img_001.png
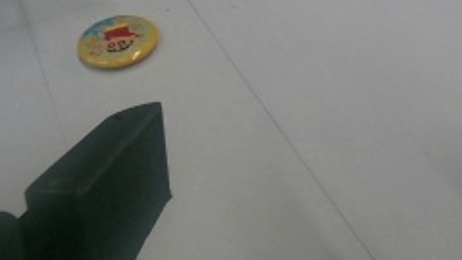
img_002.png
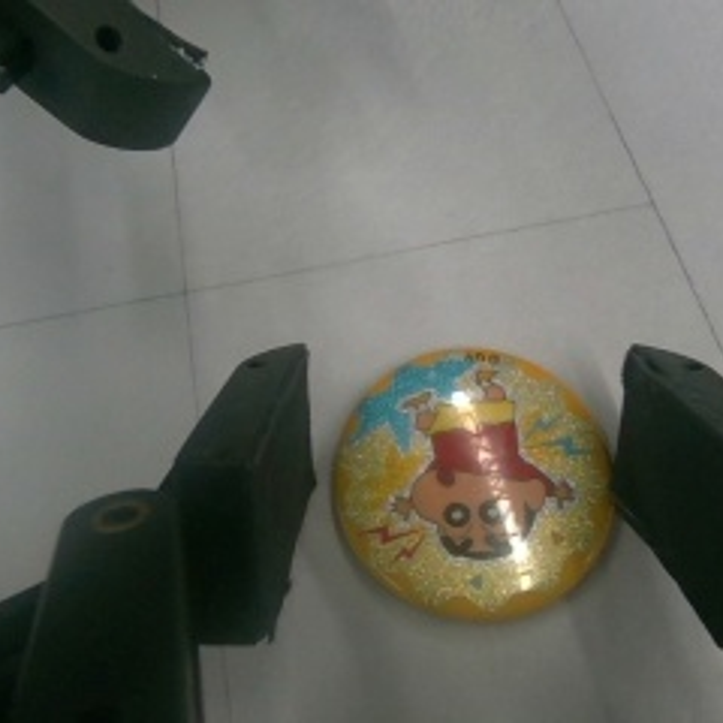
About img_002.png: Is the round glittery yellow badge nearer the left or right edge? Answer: Right.
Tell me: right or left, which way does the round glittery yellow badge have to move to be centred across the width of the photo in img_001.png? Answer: Right.
